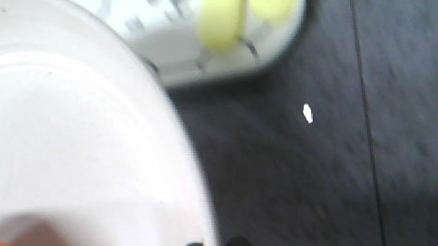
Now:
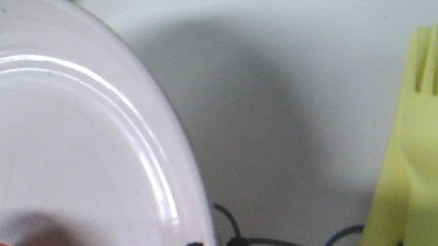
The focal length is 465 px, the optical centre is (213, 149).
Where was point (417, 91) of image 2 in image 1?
out of view
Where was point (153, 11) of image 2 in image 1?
out of view
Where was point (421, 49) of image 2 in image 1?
out of view
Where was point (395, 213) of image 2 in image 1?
out of view
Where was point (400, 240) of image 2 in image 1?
out of view
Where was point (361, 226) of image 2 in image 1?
out of view
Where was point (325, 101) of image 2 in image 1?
out of view
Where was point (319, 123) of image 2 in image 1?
out of view
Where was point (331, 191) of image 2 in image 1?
out of view
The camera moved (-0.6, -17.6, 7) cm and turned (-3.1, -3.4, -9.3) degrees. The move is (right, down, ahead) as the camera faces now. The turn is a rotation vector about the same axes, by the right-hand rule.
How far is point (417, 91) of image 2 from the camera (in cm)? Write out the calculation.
In image 1: out of view, so can't triangulate
Depth by eye ≈ 17.1 cm
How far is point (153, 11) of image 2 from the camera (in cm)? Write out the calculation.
In image 1: out of view, so can't triangulate
Depth by eye ≈ 24.7 cm
